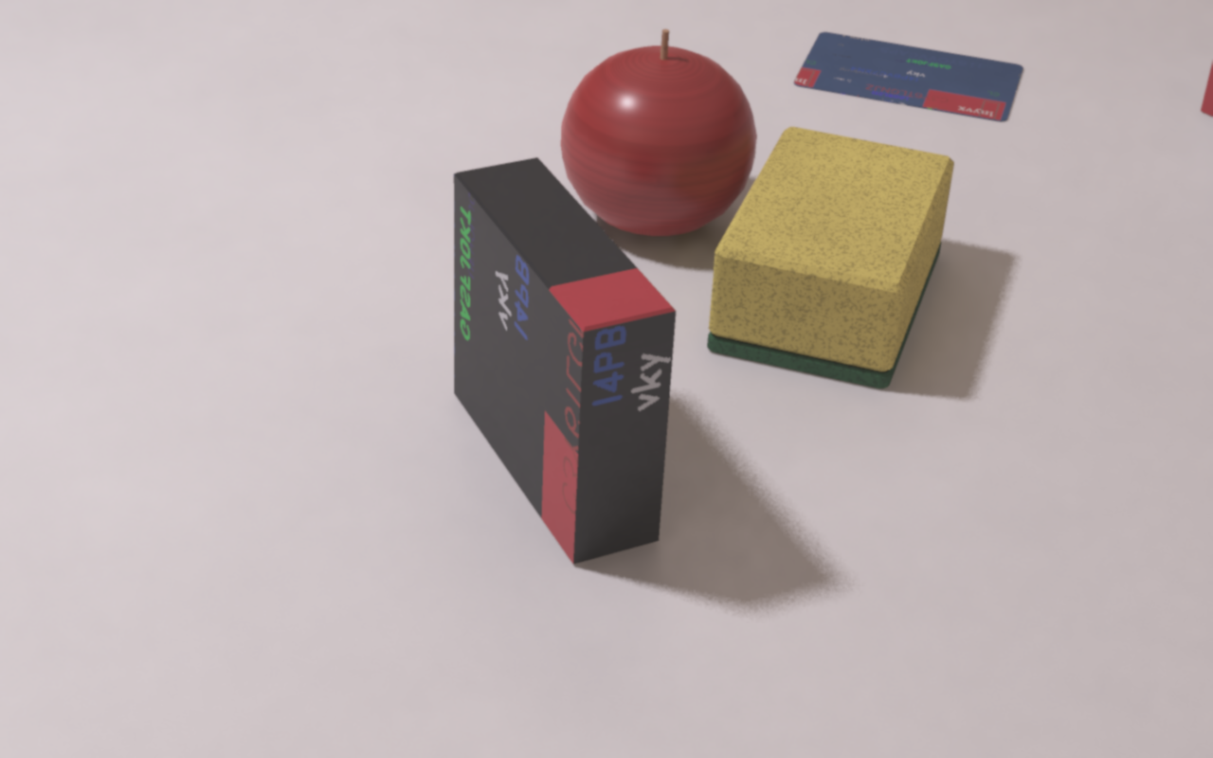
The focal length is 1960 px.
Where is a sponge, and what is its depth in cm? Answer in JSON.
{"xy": [830, 257], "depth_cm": 60.3}
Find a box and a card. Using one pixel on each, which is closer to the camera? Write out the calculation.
Box: at (561, 357), depth ≈ 51.0 cm
Card: at (911, 76), depth ≈ 79.6 cm
Compare the depths: 51.0 < 79.6
Closer: box
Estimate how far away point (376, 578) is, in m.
0.53
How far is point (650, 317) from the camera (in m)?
0.50
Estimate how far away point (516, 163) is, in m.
0.56
